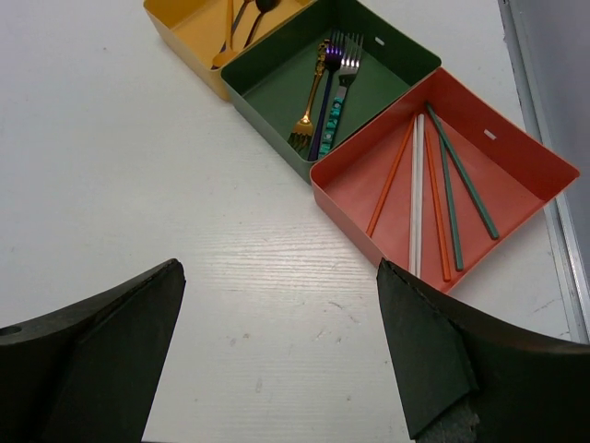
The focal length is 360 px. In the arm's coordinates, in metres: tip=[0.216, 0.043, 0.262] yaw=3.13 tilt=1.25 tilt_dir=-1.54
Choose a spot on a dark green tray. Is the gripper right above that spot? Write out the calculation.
Dark green tray: at (269, 80)
Going straight down, the gripper lands at: (319, 327)
Error right in the image ≈ -0.062 m
Error up in the image ≈ 0.332 m
Image right, in the arm's axes = (cos(yaw), sin(yaw)) = (cos(3.13), sin(3.13)) = (-1.000, 0.012)
Image up, in the arm's axes = (-sin(yaw), cos(yaw)) = (-0.012, -1.000)
Move = error right × image right + error up × image up = -0.062 × (-1.000, 0.012) + 0.332 × (-0.012, -1.000) = (0.058, -0.333) m
New position = tip + move = (0.216, 0.043) + (0.058, -0.333) = (0.274, -0.290) m
Length of the move = √(0.058² + (-0.333)²) = 0.338 m
Lined up (within 0.02 m)? 0.338 ≥ 0.02, so no
